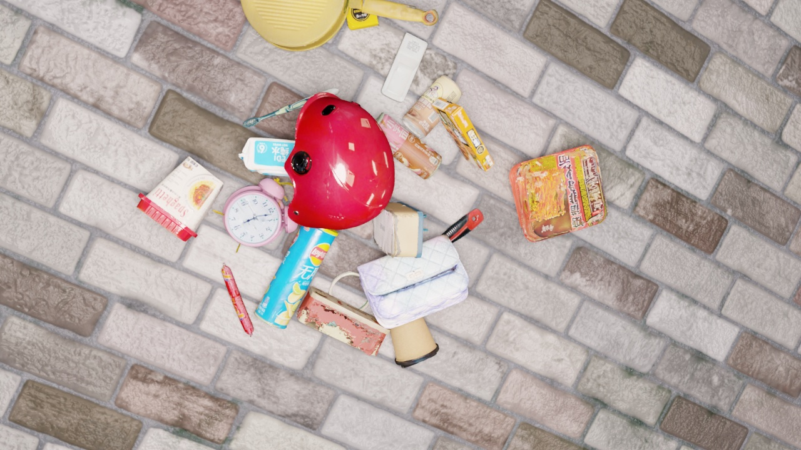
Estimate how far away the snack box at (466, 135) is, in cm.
108.1
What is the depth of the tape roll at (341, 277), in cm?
114.5
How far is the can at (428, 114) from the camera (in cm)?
110.2
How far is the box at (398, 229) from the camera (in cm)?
105.8
